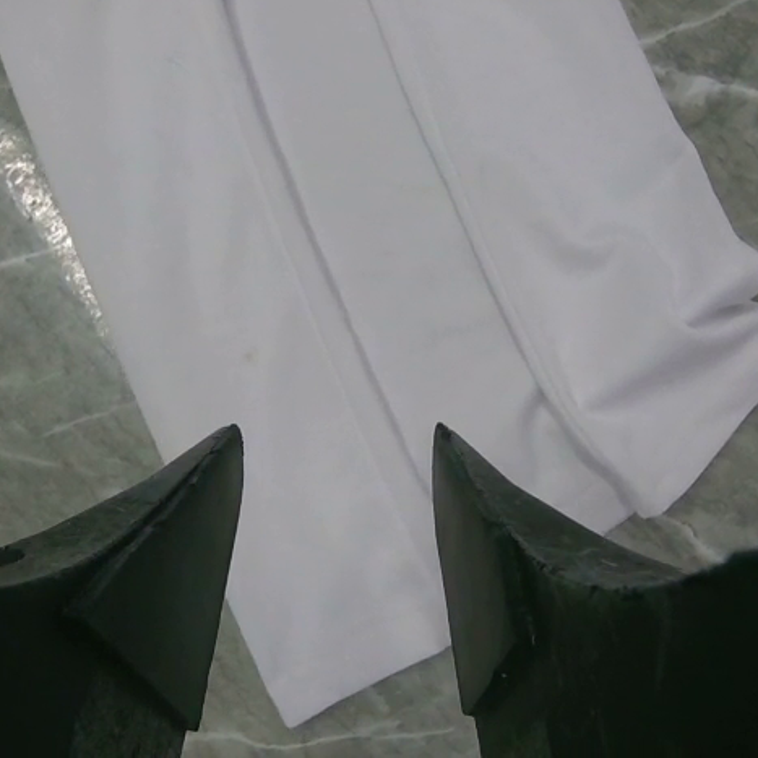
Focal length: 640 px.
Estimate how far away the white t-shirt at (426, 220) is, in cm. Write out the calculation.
Physical size ~ 25.6 cm
Edge pixels: (119, 359), (671, 110)
Size in the image = sqrt((671 - 119)**2 + (359 - 110)**2) = 606 px
Distance = focal length * physical size / size in the image = 640 * 25.6 / 606 = 27.0 cm
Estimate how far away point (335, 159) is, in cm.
27.2
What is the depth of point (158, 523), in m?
0.090
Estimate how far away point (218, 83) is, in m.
0.276
